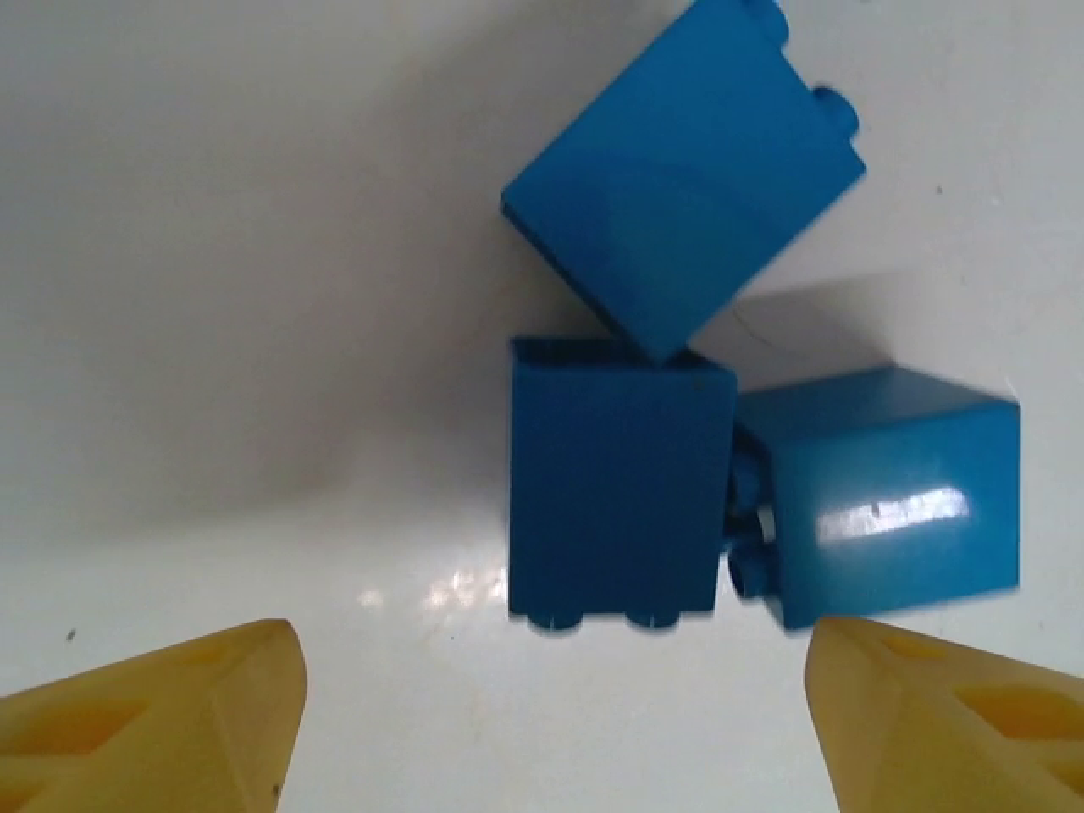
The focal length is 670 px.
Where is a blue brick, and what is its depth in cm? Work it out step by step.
Pixel: (705, 156)
Opposite edges: (573, 287), (795, 72)
Apparent size = sqrt((795 - 573)^2 + (287 - 72)^2) = 309 px
Physical size: about 3.9 cm
Depth = focal length * physical size / apparent size = 670 * 3.9 / 309 = 8.5 cm
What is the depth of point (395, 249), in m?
0.12
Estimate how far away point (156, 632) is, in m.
0.13
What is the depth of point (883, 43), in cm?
11.4
